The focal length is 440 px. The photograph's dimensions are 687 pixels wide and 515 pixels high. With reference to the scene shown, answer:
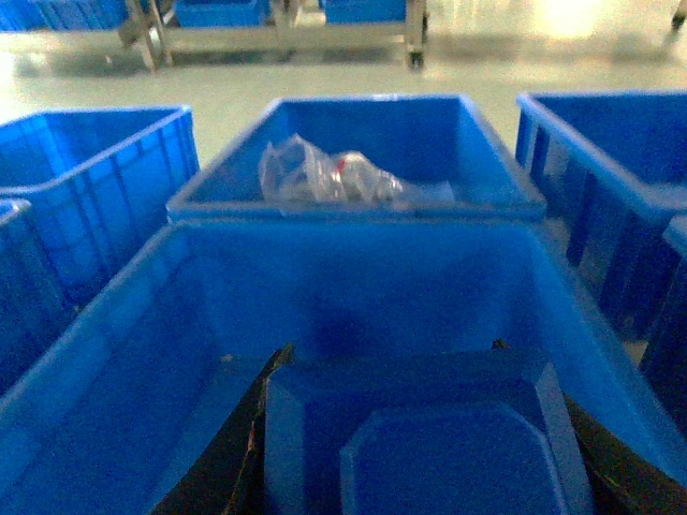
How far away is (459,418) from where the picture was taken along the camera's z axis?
6.1 centimetres

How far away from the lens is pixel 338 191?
24.18 inches

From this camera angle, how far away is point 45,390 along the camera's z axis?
23.0 centimetres

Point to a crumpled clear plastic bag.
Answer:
(323, 177)

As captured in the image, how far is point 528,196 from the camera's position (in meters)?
0.39

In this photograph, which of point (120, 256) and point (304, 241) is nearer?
point (304, 241)

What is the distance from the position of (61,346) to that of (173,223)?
15.4 centimetres

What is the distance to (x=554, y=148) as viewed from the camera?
59.8 centimetres

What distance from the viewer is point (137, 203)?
643mm

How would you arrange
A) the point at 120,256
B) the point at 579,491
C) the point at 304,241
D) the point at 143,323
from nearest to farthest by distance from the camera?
the point at 579,491
the point at 143,323
the point at 304,241
the point at 120,256

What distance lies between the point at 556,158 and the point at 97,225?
2.018 feet

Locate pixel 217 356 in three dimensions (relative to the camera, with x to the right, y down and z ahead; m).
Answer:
(-0.139, 0.089, 0.440)

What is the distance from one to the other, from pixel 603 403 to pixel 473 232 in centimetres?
16.8

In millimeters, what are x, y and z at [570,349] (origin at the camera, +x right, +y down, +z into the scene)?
(134, 50, 270)

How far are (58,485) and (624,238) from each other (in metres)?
0.48

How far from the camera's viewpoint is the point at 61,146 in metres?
0.86

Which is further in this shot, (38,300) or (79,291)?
(79,291)

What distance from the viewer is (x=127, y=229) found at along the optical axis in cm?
61.9
